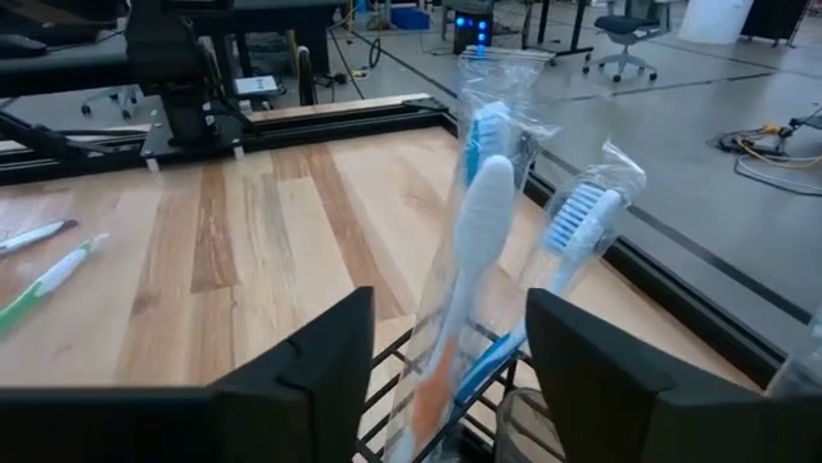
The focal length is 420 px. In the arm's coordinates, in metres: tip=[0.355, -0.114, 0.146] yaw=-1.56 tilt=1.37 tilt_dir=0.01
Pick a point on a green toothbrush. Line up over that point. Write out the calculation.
Green toothbrush: at (46, 283)
Spot straight below the gripper: (442, 445)
Error right in the image ~ -0.315 m
Error up in the image ~ 0.186 m
Image right, in the arm's axes = (cos(yaw), sin(yaw)) = (cos(-1.56), sin(-1.56)) = (0.011, -1.000)
Image up, in the arm's axes = (-sin(yaw), cos(yaw)) = (1.000, 0.011)
Move = error right * image right + error up * image up = -0.315 * (0.011, -1.000) + 0.186 * (1.000, 0.011) = (0.183, 0.317) m
Target = tip + move = (0.355, -0.114) + (0.183, 0.317) = (0.538, 0.203) m
Distance to move = sqrt(0.183**2 + 0.317**2) = 0.366 m
Lined up before moving (within 0.02 m)? 0.366 >= 0.02, so no
